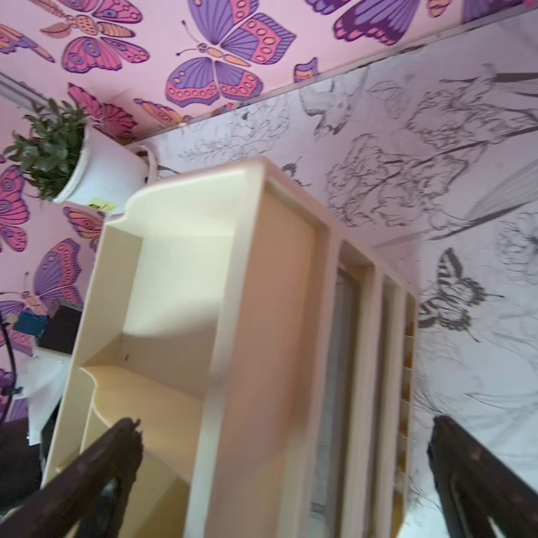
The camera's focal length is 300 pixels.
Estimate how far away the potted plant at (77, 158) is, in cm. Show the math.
Actual size: about 15.6 cm
Opposite edges: (42, 199), (100, 132)
Size in the image = sqrt((100 - 42)^2 + (199 - 132)^2) = 89 px
Depth = focal length * actual size / size in the image = 300 * 15.6 / 89 = 52.6 cm
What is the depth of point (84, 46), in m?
0.52
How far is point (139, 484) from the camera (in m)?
0.20
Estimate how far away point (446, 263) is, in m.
0.32
